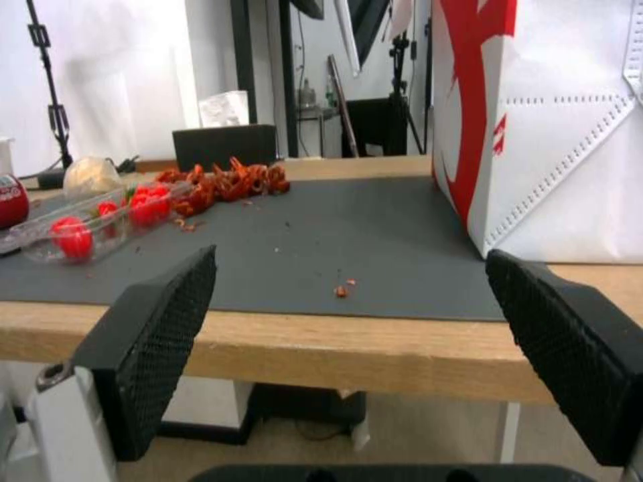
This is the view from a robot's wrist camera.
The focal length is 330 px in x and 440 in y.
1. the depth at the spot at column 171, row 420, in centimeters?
120.4 cm
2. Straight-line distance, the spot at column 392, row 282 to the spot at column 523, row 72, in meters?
0.153 m
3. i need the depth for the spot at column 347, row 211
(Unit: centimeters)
43.0 cm
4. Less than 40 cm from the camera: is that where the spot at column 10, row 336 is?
yes
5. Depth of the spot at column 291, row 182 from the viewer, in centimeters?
61.9 cm
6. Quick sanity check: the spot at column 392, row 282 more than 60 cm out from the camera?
no
